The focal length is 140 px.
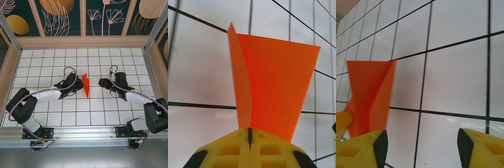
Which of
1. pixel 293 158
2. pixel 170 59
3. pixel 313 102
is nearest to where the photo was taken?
pixel 293 158

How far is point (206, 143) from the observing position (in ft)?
0.506

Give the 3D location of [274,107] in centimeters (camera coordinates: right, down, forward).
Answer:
(1.9, 2.0, 12.0)

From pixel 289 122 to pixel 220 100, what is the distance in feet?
0.286

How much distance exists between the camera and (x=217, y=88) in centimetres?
16.9

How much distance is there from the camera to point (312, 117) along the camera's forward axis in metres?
0.307

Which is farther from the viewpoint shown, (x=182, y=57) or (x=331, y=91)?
(x=331, y=91)

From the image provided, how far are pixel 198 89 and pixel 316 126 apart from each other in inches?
10.72

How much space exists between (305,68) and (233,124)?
0.113 meters

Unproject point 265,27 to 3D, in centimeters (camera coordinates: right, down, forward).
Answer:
(2.3, -9.6, 23.5)

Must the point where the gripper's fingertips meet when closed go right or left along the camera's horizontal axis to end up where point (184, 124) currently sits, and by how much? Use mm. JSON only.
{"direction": "left", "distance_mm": 69}

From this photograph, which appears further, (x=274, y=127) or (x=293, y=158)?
(x=274, y=127)

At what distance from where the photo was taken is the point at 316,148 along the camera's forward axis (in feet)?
0.998

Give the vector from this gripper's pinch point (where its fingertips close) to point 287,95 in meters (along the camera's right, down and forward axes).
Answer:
(0.032, -0.025, 0.026)

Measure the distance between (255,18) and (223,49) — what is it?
85 millimetres

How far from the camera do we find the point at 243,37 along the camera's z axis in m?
0.123

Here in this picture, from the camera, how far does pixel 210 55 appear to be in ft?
0.548

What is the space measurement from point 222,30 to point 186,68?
0.071 m

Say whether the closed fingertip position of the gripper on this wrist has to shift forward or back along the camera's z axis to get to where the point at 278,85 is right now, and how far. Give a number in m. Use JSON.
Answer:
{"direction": "forward", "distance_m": 0.023}

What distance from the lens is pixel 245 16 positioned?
209 mm

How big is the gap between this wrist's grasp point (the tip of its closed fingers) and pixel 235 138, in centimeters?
2.1

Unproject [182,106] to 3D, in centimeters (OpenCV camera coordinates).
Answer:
(-7.3, 2.3, 14.2)

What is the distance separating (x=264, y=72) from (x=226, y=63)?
79mm

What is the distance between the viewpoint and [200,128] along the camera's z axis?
152 millimetres

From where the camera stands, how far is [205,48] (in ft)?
0.538

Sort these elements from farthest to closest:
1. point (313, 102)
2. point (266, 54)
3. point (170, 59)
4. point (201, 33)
point (313, 102) > point (201, 33) > point (170, 59) > point (266, 54)

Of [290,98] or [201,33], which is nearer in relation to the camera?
[290,98]
